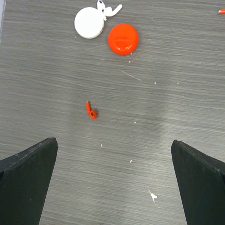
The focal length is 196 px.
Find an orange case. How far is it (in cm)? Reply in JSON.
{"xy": [122, 38], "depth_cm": 30.6}
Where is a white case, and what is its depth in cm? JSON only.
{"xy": [89, 23], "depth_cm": 31.5}
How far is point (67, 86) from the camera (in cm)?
34.1
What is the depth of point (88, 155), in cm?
33.9
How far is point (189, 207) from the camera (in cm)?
11.2
